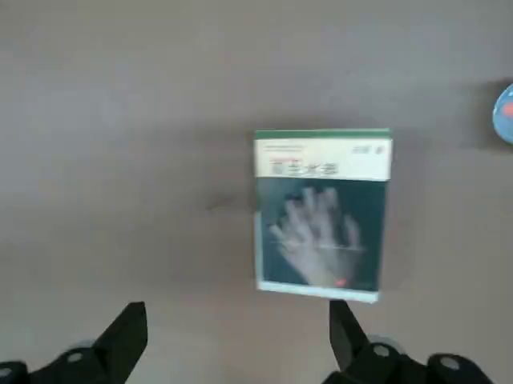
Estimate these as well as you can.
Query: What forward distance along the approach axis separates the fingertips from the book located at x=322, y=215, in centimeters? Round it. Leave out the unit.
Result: 26
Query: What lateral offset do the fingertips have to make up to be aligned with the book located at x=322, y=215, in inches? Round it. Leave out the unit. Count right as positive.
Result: +4
